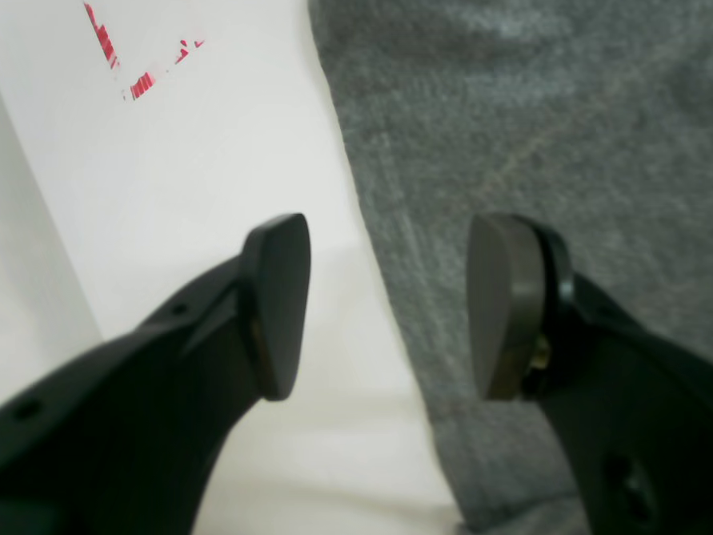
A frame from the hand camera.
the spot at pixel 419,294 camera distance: 0.195 m.
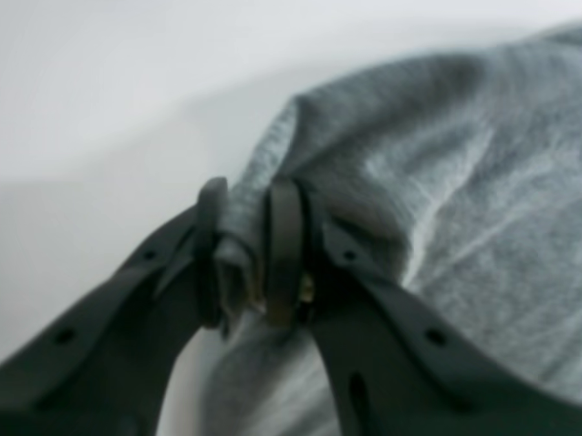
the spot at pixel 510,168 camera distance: 0.146 m.
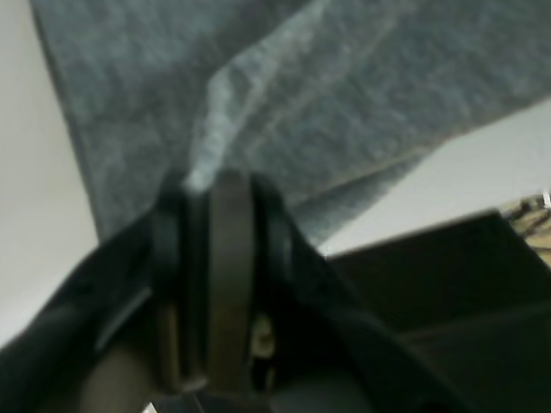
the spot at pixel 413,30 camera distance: 0.152 m.
